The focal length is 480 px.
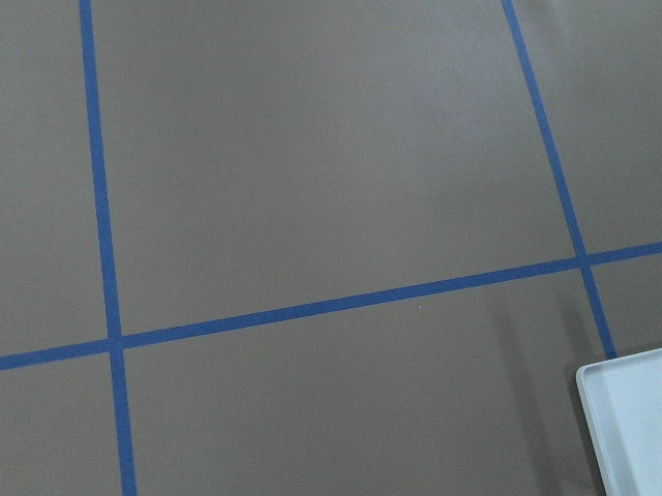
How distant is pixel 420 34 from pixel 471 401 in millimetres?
337

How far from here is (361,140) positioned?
0.428 meters

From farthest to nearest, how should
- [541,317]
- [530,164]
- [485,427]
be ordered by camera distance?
[530,164], [541,317], [485,427]

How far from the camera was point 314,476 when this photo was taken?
0.363 m

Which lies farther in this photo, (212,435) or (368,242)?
(368,242)

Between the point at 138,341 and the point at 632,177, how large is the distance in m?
0.462

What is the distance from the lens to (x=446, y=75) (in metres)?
0.453

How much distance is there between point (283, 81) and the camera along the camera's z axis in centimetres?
43.2

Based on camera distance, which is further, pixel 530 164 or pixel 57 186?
pixel 530 164

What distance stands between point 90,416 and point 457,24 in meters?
0.470

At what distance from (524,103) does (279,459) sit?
1.256ft

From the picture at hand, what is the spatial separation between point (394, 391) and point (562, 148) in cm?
27.4

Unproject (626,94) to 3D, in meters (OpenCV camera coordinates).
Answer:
(0.291, -0.154, 0.473)

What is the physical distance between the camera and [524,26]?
476 mm

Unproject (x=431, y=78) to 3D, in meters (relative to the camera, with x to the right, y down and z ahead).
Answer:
(0.094, -0.162, 0.450)

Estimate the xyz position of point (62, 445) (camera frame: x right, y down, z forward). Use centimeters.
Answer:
(-19.5, 14.2, 34.8)

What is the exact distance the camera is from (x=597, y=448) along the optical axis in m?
0.386

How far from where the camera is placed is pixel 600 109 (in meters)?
0.465

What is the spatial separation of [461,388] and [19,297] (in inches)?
13.91

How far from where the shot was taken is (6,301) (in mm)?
365

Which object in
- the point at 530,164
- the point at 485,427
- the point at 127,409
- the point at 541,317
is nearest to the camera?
the point at 127,409

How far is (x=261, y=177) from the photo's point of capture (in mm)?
410

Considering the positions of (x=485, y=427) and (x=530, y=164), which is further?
(x=530, y=164)
